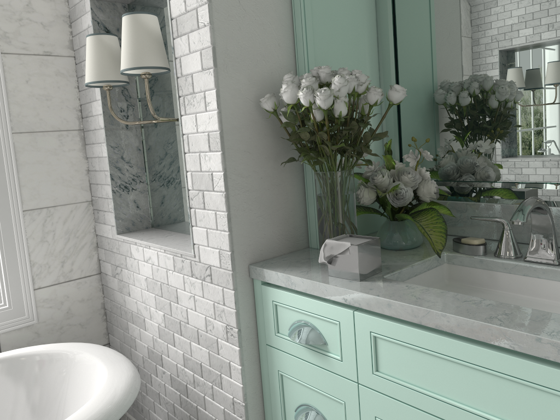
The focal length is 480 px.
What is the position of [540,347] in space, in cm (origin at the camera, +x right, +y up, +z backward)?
(51, -31, -96)

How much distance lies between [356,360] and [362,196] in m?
0.57

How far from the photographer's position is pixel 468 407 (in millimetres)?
1105

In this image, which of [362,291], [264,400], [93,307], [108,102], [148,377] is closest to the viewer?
[362,291]

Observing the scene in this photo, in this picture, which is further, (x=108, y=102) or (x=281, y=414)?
(x=108, y=102)

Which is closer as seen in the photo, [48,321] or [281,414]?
[281,414]

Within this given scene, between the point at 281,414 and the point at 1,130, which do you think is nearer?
the point at 281,414

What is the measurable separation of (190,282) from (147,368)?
27.2 inches

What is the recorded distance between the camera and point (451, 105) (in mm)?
1804

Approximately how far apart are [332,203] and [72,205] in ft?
4.94

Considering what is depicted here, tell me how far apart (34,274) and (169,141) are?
0.94 m

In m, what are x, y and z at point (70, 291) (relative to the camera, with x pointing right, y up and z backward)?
(-1.06, -0.52, -2.45)

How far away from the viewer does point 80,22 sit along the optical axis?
2.32 meters

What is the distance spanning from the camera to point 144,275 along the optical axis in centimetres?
214

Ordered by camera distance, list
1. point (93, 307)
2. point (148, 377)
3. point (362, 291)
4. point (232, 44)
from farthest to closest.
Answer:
point (93, 307) → point (148, 377) → point (232, 44) → point (362, 291)

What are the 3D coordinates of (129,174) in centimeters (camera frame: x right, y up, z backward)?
(-73, 7, -234)

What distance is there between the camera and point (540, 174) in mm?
1603

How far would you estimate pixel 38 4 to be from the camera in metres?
2.31

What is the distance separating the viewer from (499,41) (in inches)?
64.7

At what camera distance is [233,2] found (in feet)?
5.21

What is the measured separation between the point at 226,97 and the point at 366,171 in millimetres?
573

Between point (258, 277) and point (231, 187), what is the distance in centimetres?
31

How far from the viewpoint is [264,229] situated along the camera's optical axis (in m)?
1.71
